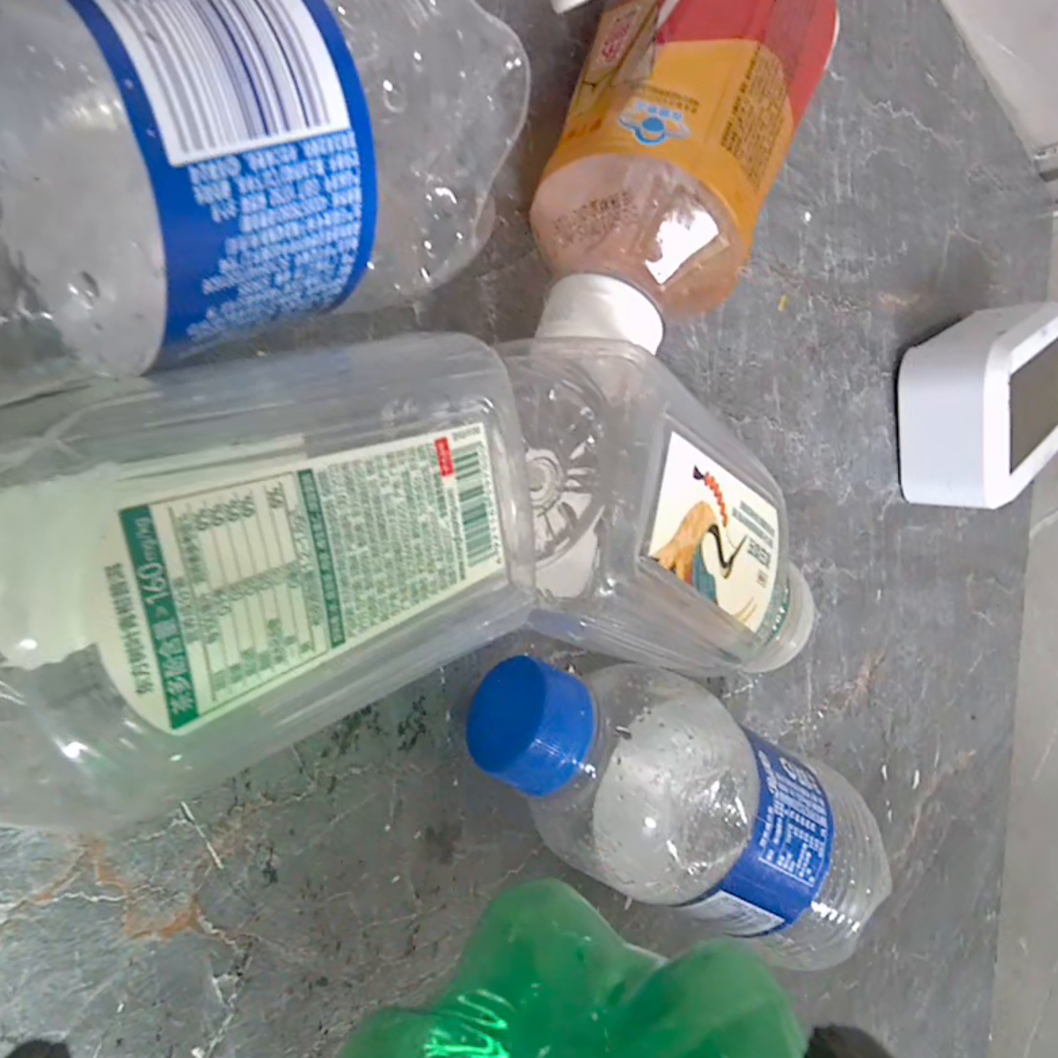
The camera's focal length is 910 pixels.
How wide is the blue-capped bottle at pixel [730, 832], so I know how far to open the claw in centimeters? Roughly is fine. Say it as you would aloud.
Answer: five centimetres
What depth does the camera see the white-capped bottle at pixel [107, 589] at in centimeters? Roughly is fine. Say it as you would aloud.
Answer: twelve centimetres
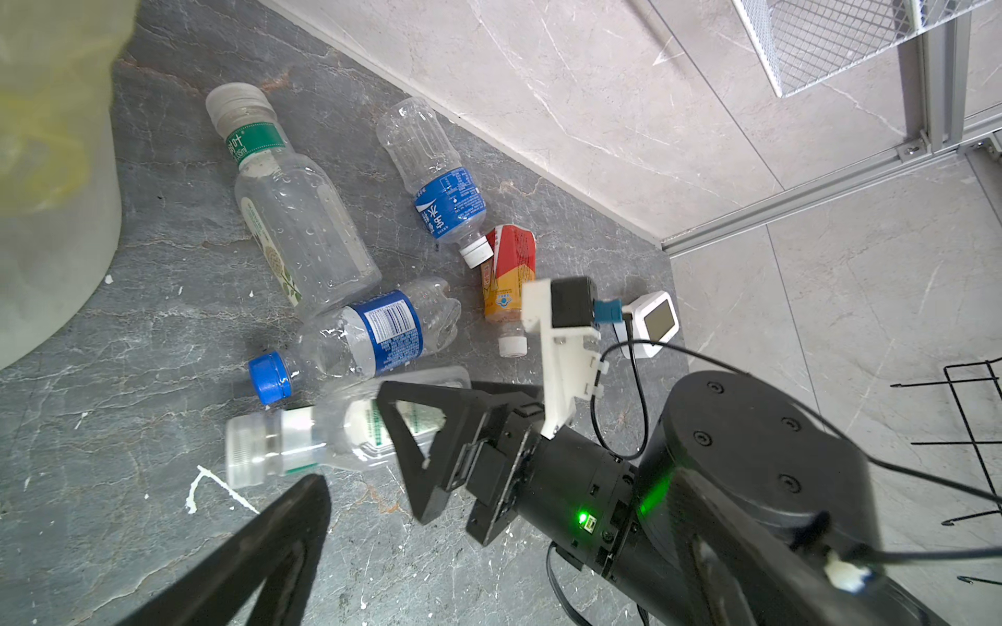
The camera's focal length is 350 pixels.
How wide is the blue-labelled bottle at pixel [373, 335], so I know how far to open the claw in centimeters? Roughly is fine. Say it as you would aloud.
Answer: five centimetres
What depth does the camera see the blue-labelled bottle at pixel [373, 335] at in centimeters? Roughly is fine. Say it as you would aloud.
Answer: twenty-six centimetres
